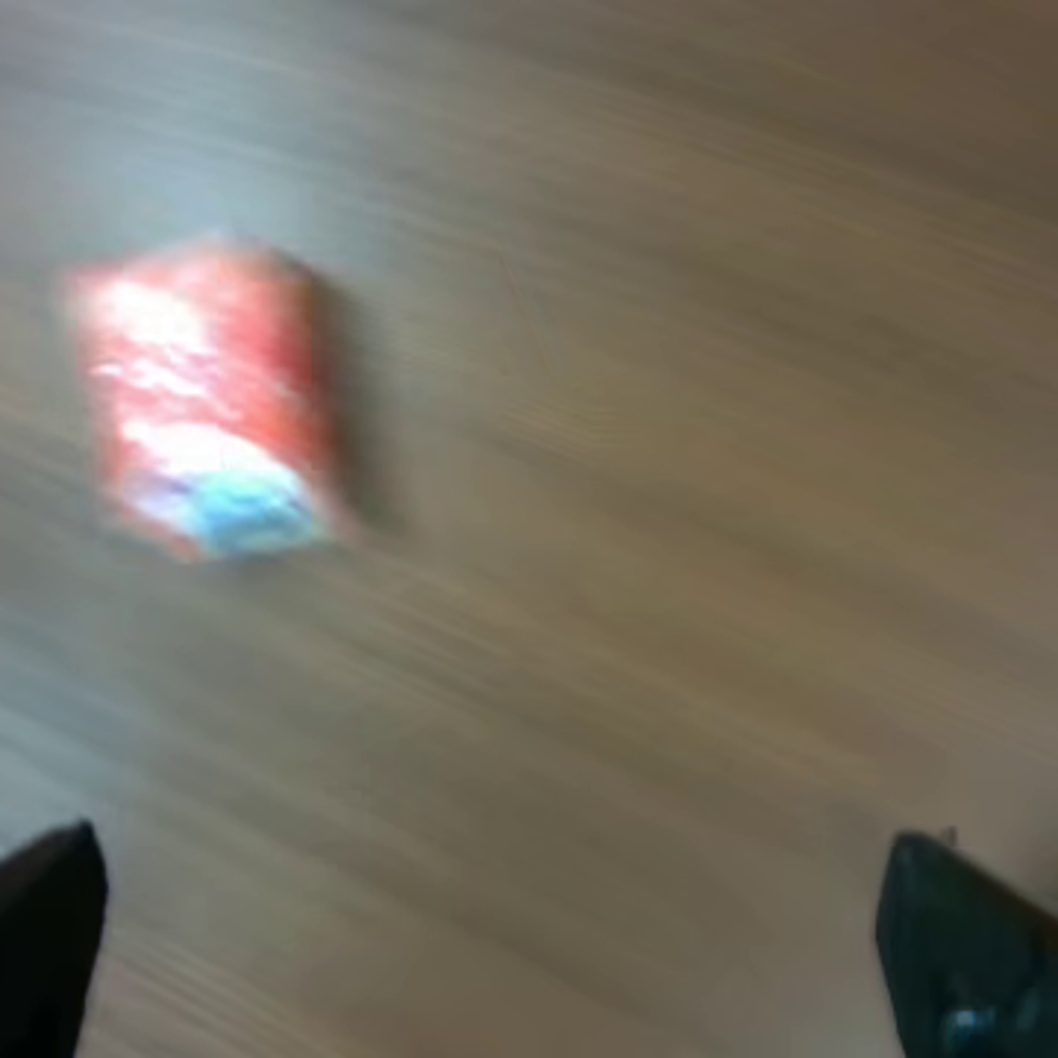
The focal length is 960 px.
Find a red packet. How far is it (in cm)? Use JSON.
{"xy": [189, 312], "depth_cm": 24.9}
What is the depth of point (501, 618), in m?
0.27
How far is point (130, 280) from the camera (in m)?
0.25
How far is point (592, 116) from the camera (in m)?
0.25
